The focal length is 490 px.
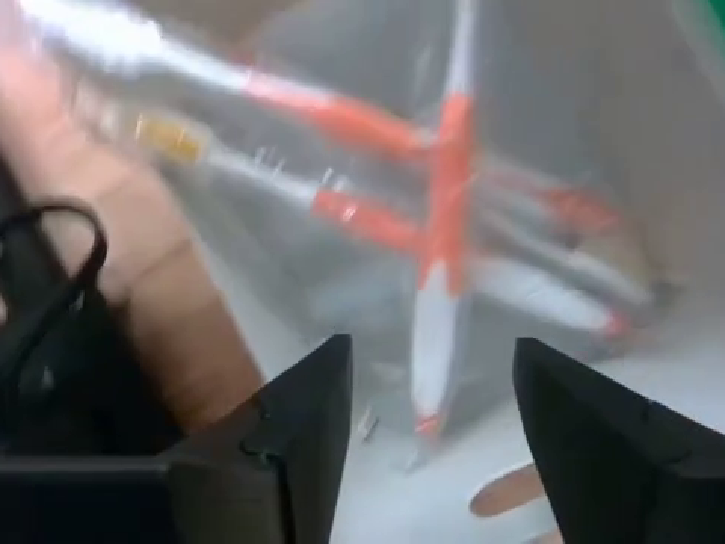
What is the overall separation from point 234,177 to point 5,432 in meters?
0.12

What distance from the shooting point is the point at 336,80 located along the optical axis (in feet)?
0.66

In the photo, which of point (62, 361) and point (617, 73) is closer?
point (617, 73)

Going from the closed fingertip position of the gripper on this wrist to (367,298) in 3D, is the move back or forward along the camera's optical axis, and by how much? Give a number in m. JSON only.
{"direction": "forward", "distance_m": 0.079}

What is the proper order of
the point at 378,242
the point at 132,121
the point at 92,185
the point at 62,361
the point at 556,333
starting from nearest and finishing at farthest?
the point at 132,121, the point at 378,242, the point at 556,333, the point at 62,361, the point at 92,185

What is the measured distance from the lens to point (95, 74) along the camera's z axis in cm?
13.5

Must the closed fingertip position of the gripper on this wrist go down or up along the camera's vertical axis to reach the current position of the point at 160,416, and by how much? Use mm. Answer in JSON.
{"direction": "down", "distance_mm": 41}

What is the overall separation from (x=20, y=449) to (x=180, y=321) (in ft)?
0.24

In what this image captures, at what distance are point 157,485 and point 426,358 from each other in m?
0.14

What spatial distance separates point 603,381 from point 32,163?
0.26 metres

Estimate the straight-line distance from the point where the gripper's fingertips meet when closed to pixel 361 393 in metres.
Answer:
0.09

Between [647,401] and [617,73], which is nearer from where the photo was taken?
[647,401]

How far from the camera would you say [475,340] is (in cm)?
18.7

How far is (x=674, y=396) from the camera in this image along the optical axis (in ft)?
0.60

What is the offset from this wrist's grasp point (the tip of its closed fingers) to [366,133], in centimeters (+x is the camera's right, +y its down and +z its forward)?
(-1.4, -6.2, 3.9)

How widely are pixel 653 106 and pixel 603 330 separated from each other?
0.285ft

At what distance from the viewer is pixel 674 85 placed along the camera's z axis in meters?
0.18

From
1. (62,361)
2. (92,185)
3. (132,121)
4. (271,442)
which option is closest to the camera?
(271,442)

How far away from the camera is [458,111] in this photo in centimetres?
14.3

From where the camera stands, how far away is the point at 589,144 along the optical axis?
184mm

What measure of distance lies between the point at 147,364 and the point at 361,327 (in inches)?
4.07

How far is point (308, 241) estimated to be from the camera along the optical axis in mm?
178

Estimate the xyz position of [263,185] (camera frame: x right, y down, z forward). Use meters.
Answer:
(-0.031, -0.027, 0.154)

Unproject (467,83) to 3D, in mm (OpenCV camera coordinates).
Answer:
(30, -54, 140)

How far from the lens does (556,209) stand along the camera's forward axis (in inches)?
7.18

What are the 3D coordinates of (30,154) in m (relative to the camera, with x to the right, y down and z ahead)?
(-0.154, -0.054, 0.234)

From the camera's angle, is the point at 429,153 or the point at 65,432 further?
the point at 65,432
